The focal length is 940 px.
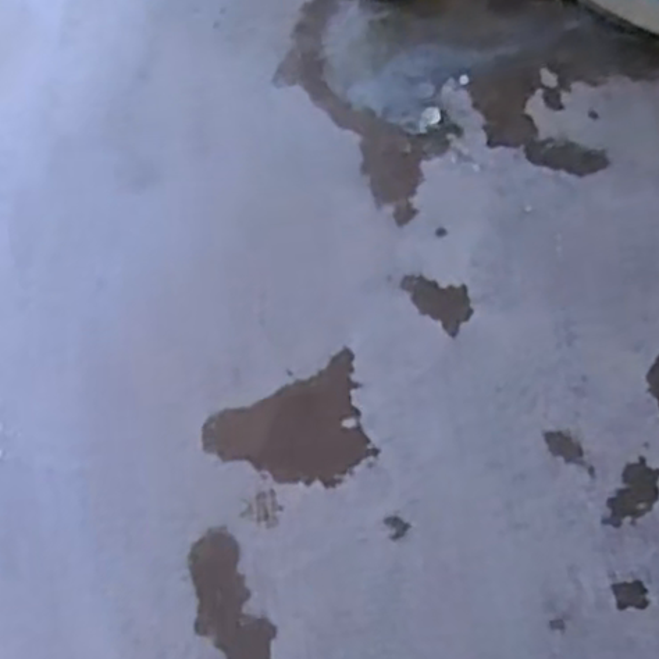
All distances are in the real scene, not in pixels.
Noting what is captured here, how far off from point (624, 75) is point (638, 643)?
101.8 cm

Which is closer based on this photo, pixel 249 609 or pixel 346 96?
pixel 249 609

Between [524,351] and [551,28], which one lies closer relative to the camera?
[524,351]

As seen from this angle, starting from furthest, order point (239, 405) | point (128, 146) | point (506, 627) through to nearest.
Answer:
point (128, 146) > point (239, 405) > point (506, 627)

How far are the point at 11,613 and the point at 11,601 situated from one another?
1.8 cm

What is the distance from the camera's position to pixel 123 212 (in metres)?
1.621

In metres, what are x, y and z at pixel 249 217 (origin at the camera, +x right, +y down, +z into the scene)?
(-0.137, -0.192, 1.621)

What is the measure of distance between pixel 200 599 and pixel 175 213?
63.8 cm

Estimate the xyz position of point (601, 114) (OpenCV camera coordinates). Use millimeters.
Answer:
(489, -386, 1690)

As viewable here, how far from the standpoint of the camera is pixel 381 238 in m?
1.621

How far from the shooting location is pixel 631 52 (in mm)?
1760

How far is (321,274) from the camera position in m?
1.599

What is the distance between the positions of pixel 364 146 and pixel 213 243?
1.105 feet

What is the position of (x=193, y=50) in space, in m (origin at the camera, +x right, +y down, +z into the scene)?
(-0.253, -0.520, 1.762)

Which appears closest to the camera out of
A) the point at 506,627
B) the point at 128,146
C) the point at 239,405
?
the point at 506,627

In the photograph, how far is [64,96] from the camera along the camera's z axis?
1733 millimetres

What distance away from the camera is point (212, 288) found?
1.575 meters

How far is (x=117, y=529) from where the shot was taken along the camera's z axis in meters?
1.459

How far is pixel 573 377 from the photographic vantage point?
1.522 m

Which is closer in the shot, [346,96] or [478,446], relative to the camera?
[478,446]

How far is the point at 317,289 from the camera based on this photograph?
1589 millimetres

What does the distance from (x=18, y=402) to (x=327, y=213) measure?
1.984ft

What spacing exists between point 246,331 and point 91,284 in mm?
279
